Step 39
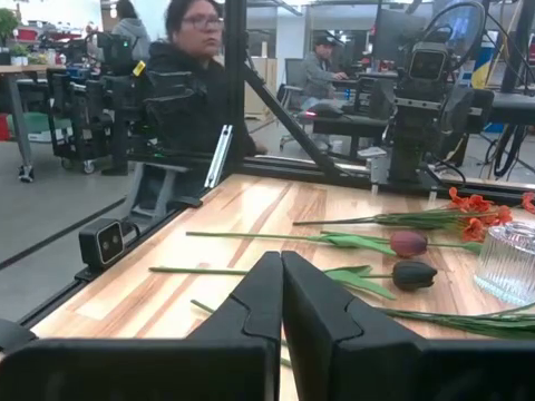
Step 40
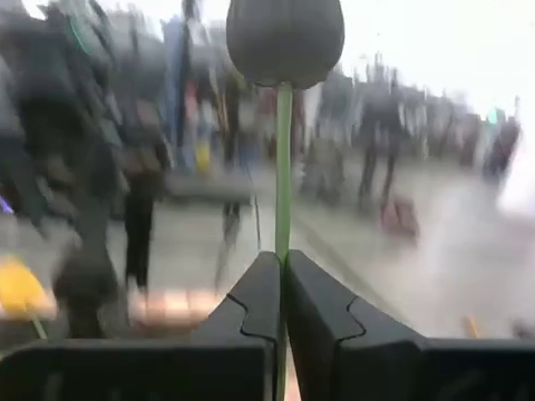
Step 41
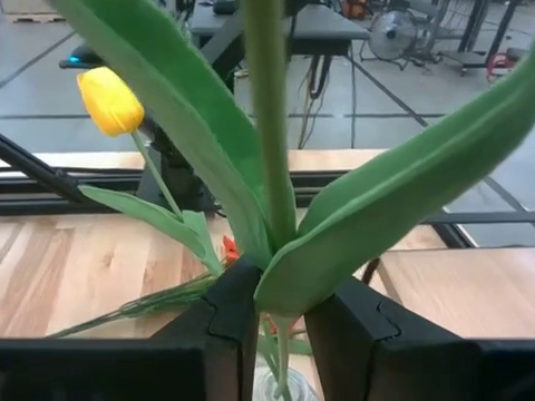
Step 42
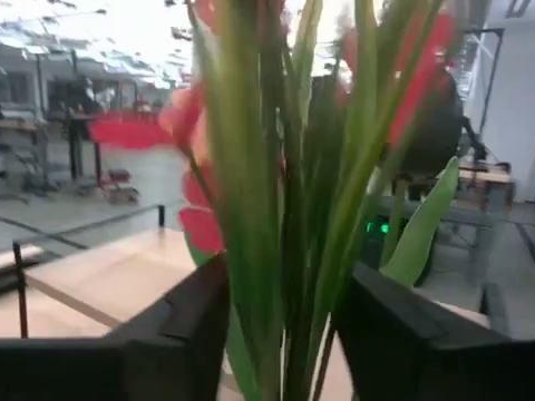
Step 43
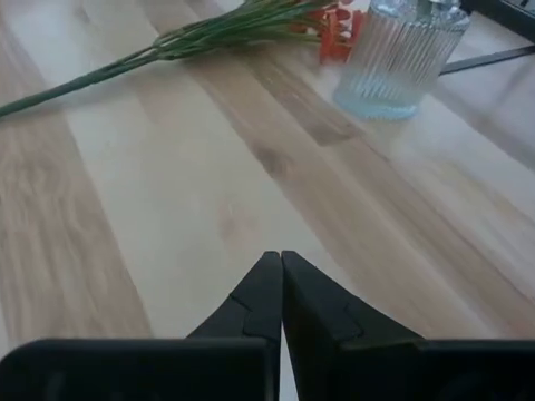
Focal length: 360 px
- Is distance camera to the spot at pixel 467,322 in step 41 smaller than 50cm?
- Yes
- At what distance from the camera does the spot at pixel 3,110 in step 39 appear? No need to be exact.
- 312cm
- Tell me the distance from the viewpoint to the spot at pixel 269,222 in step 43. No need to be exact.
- 18cm
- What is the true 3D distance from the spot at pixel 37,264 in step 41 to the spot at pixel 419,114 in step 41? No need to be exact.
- 317cm
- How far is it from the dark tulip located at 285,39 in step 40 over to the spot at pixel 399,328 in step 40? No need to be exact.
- 8cm
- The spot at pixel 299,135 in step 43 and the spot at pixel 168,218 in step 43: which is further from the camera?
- The spot at pixel 299,135 in step 43
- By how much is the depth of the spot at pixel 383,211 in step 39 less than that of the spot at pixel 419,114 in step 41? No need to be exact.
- 243cm
